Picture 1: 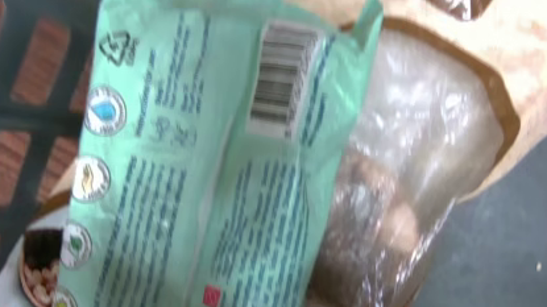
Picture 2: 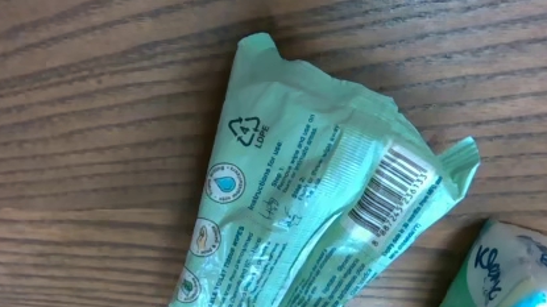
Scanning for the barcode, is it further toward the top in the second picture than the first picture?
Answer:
no
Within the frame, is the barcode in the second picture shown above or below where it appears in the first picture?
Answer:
below
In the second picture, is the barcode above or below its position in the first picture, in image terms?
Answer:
below
